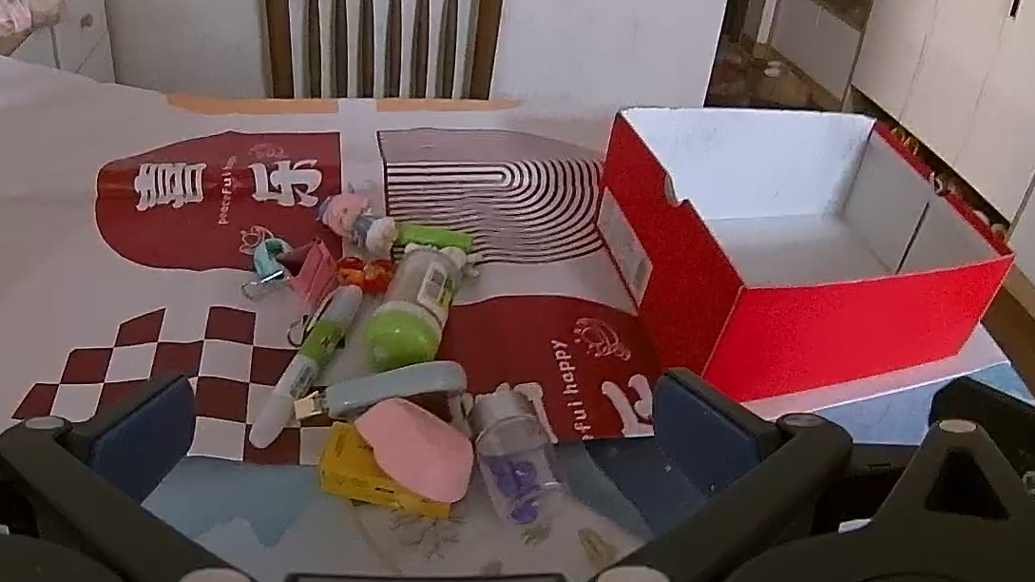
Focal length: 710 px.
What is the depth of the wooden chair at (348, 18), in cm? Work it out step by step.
Actual span ≈ 45.9 cm
Edges: (263, 17), (500, 20)
Apparent span = √((500 − 263)² + (20 − 17)²) = 237 px
Distance = focal length × actual span ÷ apparent span = 710 × 45.9 ÷ 237 = 137.5 cm
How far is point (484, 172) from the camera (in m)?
0.64
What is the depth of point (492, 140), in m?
0.71
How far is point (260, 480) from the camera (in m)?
0.38
